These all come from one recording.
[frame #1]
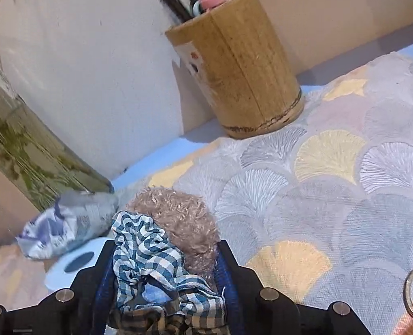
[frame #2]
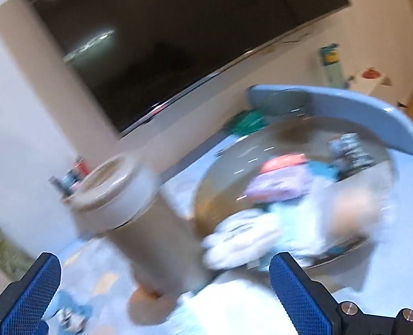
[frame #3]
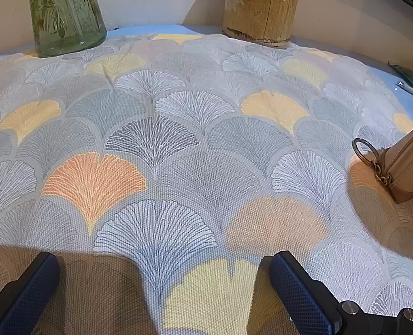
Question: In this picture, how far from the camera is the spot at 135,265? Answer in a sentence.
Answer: Judging by eye, the spot at 135,265 is 10.1 cm from the camera.

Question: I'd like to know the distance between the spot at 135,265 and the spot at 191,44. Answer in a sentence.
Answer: The segment joining the spot at 135,265 and the spot at 191,44 has a length of 22.8 cm.

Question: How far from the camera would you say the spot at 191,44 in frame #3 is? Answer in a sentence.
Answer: The spot at 191,44 in frame #3 sits 24.4 cm from the camera.

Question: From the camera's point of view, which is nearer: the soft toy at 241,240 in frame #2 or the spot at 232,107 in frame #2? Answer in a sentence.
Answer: Weighing the soft toy at 241,240 in frame #2 against the spot at 232,107 in frame #2 for camera distance, the nearer is the soft toy at 241,240 in frame #2.

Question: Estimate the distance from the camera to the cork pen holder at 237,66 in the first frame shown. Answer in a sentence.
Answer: The photo places the cork pen holder at 237,66 in the first frame shown at a depth of 18.3 cm.

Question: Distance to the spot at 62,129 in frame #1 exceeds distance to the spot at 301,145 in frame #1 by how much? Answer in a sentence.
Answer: Depth-wise, the spot at 62,129 in frame #1 exceeds the spot at 301,145 in frame #1 by 10.0 cm.

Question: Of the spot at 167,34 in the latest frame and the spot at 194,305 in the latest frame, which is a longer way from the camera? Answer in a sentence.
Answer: Of the spot at 167,34 in the latest frame and the spot at 194,305 in the latest frame, the one with the larger depth is the spot at 167,34 in the latest frame.

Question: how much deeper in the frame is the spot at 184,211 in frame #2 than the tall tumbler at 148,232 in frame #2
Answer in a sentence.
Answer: Relative to the tall tumbler at 148,232 in frame #2, the spot at 184,211 in frame #2 is further back by 24.5 cm.

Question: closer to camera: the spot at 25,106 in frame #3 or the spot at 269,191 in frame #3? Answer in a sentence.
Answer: Weighing the spot at 25,106 in frame #3 against the spot at 269,191 in frame #3 for camera distance, the nearer is the spot at 269,191 in frame #3.

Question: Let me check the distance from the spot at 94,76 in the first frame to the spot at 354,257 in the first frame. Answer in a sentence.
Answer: The 3D distance between the spot at 94,76 in the first frame and the spot at 354,257 in the first frame comes to 29.0 cm.

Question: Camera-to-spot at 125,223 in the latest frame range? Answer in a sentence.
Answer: Along the camera's viewing axis, the spot at 125,223 in the latest frame is 11.3 cm out.

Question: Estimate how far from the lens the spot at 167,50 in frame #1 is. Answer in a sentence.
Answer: Looking through the camera, the spot at 167,50 in frame #1 is about 25.1 cm away.

